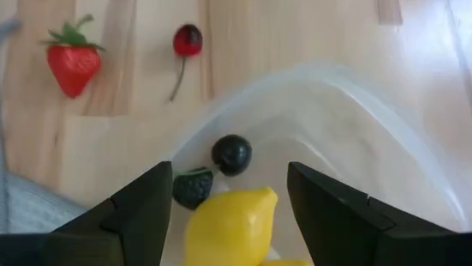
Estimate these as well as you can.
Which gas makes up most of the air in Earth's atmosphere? Nitrogen makes up most of the air in Earth's atmosphere.
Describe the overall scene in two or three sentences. A gripper with two dark fingers is held over a pale, rounded container that has a few fruit-like objects inside. Two more pieces of fruit lie outside it on a wooden surface. Some grey fabric is visible at the left edge.
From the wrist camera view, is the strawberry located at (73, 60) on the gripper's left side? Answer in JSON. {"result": true}
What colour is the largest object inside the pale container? It is yellow.
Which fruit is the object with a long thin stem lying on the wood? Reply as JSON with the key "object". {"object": "cherry"}
